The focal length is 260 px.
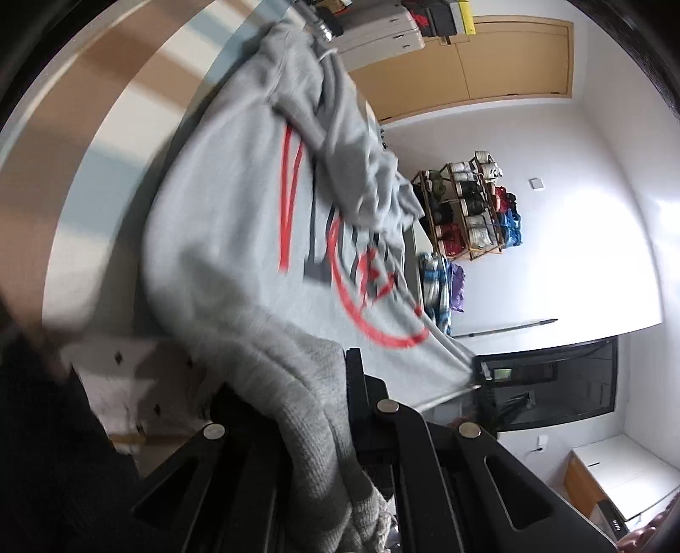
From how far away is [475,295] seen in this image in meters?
1.619

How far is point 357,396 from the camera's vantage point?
0.088 m

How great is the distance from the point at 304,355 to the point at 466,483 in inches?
2.55

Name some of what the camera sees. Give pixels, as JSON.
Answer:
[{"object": "large grey sweatshirt", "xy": [238, 238]}]

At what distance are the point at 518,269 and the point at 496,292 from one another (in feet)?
0.793

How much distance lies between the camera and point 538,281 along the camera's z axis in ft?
4.706

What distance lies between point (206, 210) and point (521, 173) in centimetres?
231.3

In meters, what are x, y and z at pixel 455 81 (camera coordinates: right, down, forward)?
(0.948, -1.722, 1.484)

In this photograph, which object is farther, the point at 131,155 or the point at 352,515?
the point at 131,155

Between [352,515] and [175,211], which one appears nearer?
[352,515]

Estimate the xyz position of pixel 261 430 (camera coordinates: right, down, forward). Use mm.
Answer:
(-23, 41, 69)

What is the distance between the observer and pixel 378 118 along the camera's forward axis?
2.010 meters

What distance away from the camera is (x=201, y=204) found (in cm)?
13.3

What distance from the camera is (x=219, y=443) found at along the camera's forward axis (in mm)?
60

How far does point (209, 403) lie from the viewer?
9.9 cm

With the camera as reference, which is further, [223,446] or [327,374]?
[327,374]

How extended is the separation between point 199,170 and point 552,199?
2280 millimetres

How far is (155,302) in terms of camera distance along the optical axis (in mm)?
102
